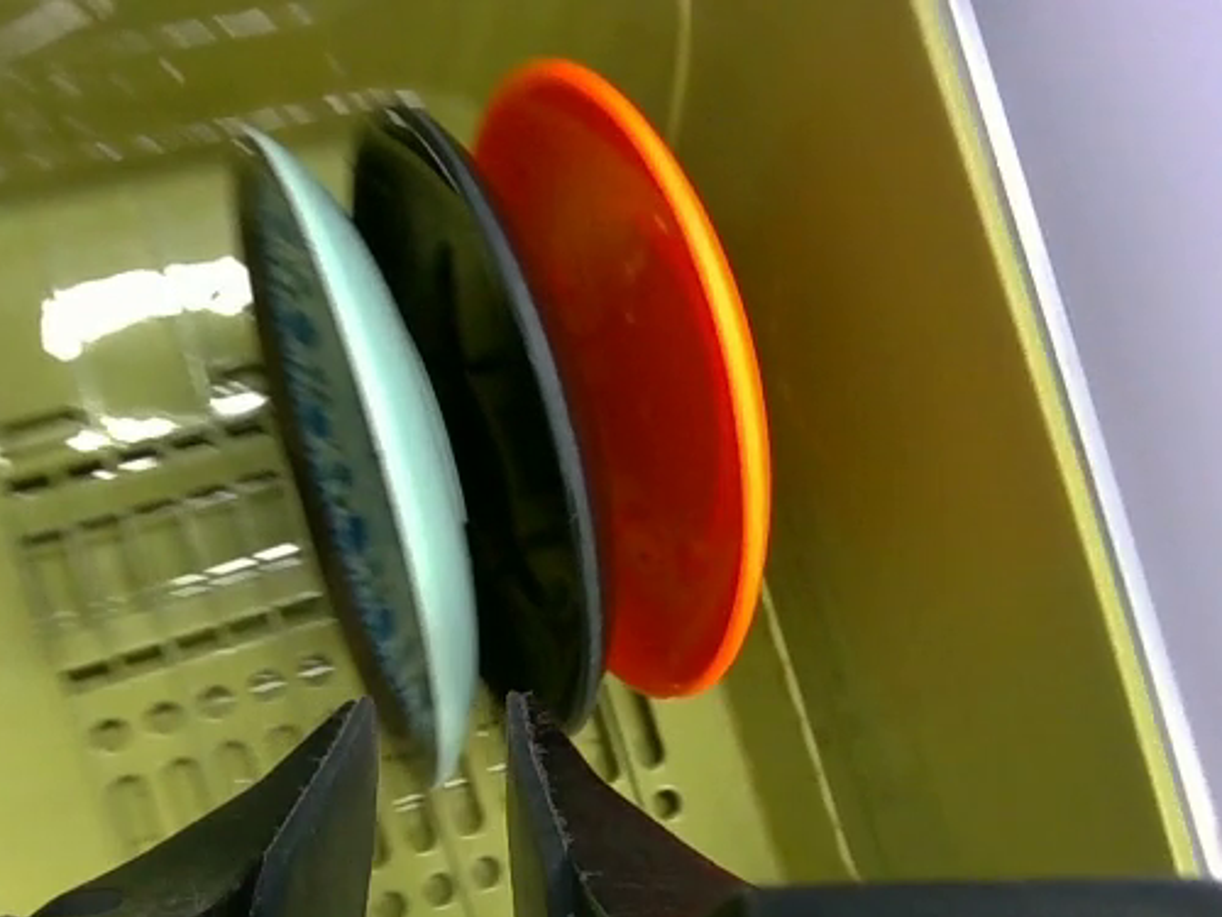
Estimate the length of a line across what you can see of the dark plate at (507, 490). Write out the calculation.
Actual span ≈ 12.6 cm
Edges: (402, 103), (576, 727)
Apparent span = √((576 − 402)² + (727 − 103)²) = 648 px
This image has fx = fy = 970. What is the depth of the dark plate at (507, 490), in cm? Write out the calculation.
Distance from the camera = focal length × actual span / apparent span = 970 × 12.6 / 648 = 18.9 cm
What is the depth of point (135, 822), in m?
0.28
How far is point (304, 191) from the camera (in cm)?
16.7
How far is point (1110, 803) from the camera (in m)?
0.19
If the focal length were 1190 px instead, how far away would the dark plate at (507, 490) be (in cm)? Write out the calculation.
Distance from the camera = focal length × actual span / apparent span = 1190 × 12.6 / 648 = 23.1 cm
